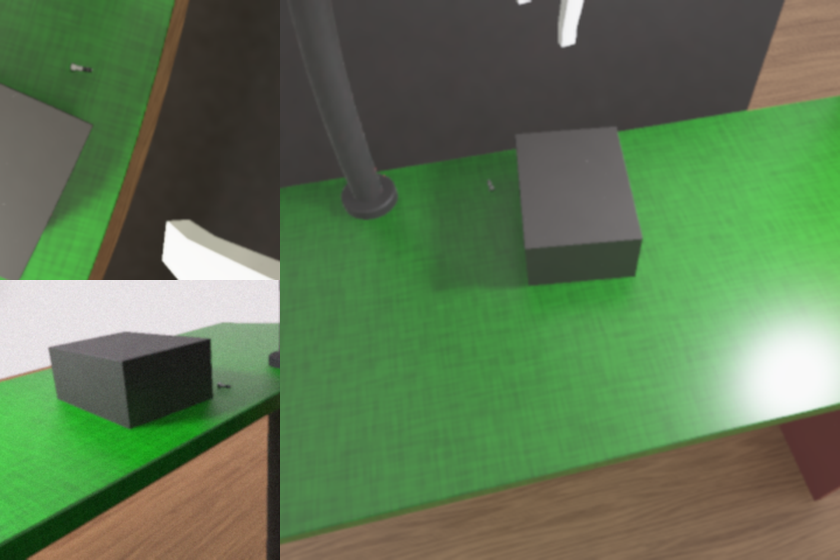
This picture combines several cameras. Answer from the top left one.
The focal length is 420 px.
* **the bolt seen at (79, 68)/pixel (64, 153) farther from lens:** bolt seen at (79, 68)
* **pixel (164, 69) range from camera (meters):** 1.42
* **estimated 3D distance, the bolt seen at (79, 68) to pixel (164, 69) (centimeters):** 100
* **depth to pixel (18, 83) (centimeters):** 44
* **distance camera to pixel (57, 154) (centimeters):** 36
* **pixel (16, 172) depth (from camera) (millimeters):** 355
